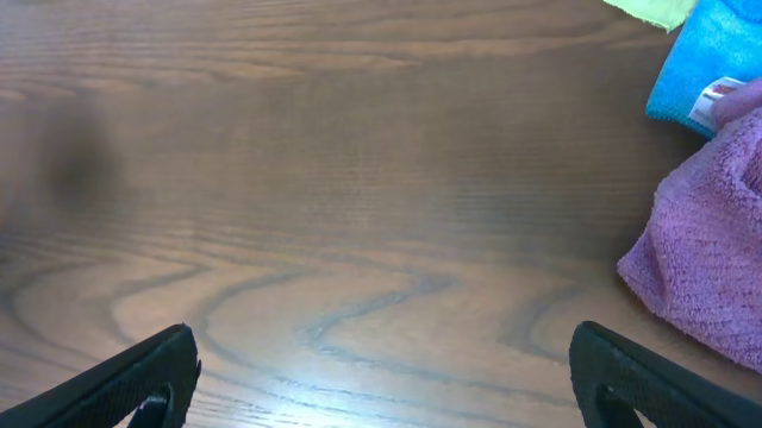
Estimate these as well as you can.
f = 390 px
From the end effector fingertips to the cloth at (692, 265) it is 21 cm.
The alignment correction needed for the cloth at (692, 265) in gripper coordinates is 17 cm right and 4 cm down.
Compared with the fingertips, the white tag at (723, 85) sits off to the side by 22 cm right.
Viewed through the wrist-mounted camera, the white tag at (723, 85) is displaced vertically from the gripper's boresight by 4 cm up.
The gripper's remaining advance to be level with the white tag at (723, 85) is 19 cm.
